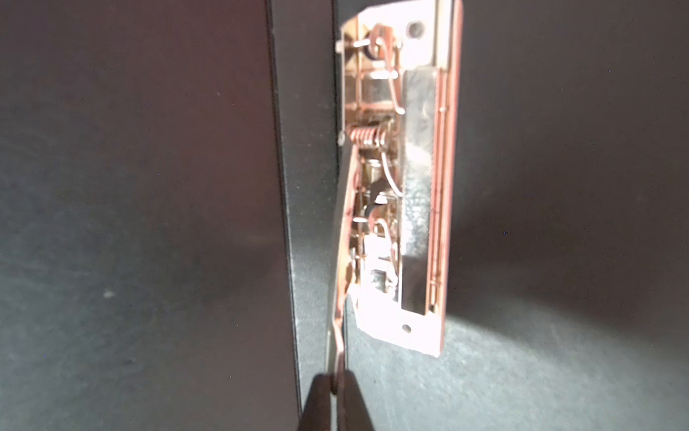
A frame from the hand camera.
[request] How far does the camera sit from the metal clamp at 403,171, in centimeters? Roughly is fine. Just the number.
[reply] 10
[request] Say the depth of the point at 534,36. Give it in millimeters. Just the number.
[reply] 78
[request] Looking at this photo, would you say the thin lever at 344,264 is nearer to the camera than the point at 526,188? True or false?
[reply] False.
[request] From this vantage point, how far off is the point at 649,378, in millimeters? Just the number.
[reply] 87
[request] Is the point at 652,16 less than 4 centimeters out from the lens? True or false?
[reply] False.
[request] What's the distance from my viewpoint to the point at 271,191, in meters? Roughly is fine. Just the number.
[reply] 0.12
